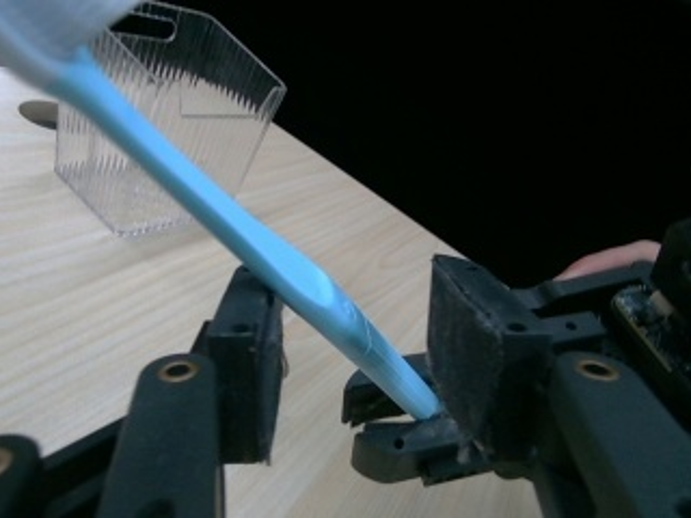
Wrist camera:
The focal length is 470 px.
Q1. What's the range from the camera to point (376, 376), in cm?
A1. Approximately 12.7 centimetres.

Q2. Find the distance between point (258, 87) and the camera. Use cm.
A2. Approximately 31.9 centimetres.

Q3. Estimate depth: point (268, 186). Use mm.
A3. Approximately 426 millimetres.

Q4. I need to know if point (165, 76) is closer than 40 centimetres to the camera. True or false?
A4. True.

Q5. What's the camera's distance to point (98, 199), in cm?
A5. Approximately 28.1 centimetres.

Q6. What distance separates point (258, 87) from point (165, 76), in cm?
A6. Approximately 7.2 centimetres.

